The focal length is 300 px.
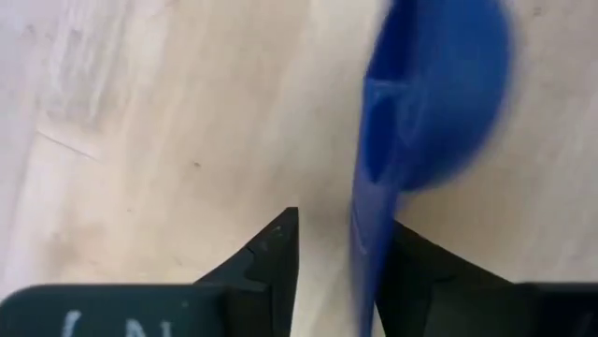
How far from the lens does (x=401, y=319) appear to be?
2.88 inches

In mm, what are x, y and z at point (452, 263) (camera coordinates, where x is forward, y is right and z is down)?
(65, 33, 20)

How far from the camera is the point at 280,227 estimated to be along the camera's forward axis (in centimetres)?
8.6

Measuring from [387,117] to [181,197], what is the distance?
0.084 metres

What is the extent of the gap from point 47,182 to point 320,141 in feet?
0.399

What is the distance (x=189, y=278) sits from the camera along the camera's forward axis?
126mm

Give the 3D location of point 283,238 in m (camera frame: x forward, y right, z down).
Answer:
(0.079, -0.005, 0.017)

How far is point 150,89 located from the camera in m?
0.117

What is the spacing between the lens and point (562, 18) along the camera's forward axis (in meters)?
0.091

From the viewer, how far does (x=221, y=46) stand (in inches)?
4.33

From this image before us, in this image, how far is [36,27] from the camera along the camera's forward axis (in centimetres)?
12.2

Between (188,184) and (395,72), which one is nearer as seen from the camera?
(395,72)

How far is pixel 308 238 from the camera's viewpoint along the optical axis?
4.50 inches

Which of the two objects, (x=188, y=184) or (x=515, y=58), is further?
(x=188, y=184)

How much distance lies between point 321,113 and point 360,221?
40mm

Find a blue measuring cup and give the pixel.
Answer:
(434, 104)

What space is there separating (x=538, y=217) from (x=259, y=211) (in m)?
0.097
